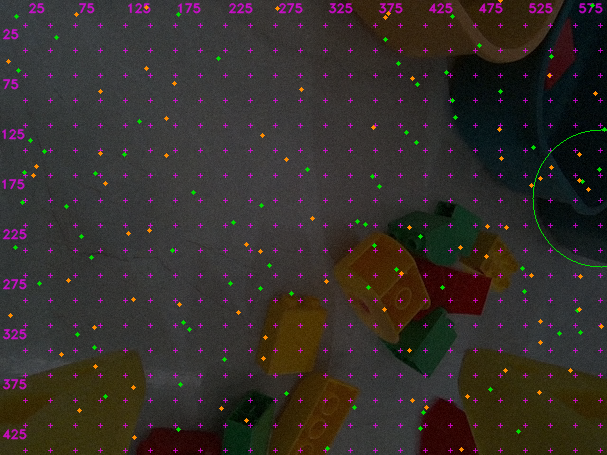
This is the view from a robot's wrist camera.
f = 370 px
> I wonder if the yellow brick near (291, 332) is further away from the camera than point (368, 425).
Nope.
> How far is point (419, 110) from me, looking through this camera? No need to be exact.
~10 inches.
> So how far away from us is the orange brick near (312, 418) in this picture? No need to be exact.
~9 inches.
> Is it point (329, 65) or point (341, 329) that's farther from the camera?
Point (341, 329).
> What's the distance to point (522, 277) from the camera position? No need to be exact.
~15 inches.
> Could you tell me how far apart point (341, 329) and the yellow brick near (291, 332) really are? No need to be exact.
~2 inches.
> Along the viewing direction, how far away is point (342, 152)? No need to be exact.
~9 inches.
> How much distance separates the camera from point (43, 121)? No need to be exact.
~5 inches.
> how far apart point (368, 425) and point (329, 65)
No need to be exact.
~10 inches.
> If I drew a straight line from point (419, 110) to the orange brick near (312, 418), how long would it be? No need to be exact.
~8 inches.
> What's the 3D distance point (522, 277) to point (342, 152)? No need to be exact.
~10 inches.
